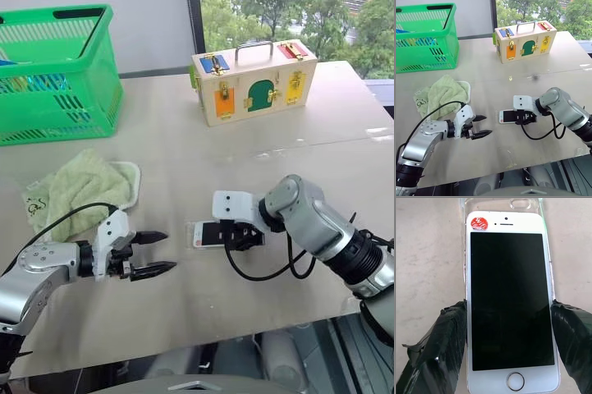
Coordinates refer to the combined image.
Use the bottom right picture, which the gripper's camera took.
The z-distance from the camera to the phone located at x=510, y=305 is 10 centimeters.
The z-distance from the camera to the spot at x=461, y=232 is 11 centimeters.
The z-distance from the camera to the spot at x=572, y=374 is 7 centimeters.
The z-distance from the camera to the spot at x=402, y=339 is 10 centimeters.
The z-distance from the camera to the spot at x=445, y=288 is 11 centimeters.
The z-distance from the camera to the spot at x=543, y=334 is 10 centimeters.
